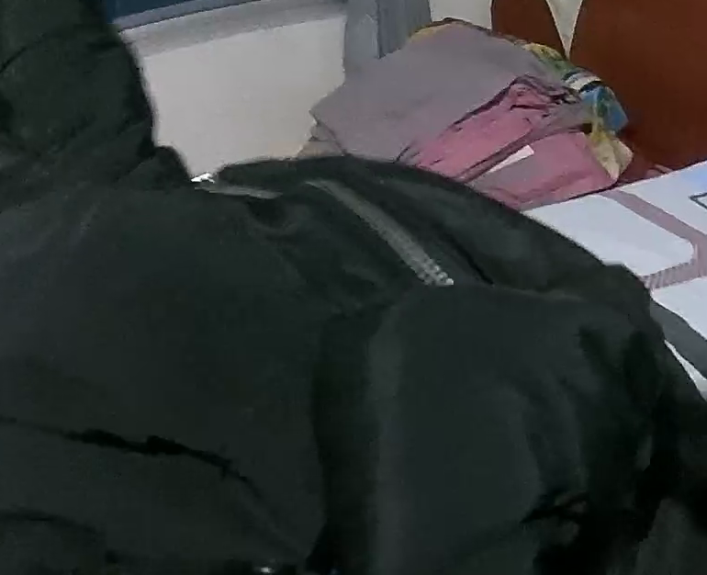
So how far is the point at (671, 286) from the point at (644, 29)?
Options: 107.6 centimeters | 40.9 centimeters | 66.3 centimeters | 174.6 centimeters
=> 107.6 centimeters
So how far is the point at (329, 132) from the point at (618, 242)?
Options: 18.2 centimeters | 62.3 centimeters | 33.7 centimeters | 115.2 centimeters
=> 115.2 centimeters
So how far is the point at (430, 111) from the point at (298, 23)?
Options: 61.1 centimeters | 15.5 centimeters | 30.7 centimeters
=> 61.1 centimeters
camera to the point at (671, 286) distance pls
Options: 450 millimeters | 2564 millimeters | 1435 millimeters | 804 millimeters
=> 450 millimeters
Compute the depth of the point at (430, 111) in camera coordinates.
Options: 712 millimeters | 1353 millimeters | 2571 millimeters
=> 1353 millimeters
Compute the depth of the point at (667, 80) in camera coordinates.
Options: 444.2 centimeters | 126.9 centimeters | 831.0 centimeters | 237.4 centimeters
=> 126.9 centimeters
